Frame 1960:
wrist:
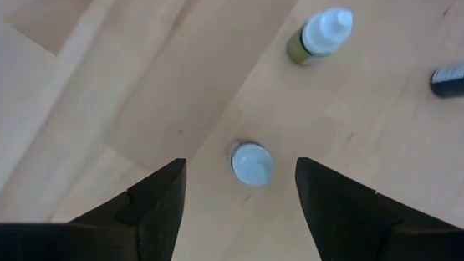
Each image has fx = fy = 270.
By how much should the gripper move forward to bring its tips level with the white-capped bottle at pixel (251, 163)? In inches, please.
0.5 inches

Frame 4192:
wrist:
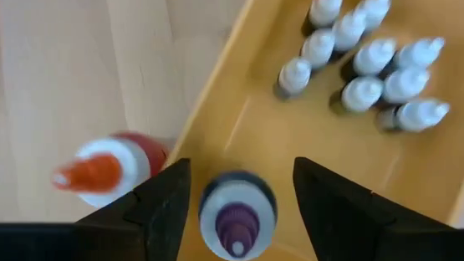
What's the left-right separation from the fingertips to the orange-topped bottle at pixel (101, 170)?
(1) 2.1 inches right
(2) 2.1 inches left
(2)

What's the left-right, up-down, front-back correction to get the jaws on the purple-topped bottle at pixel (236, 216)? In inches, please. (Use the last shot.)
0.2 inches left, then 0.3 inches down, then 0.7 inches back

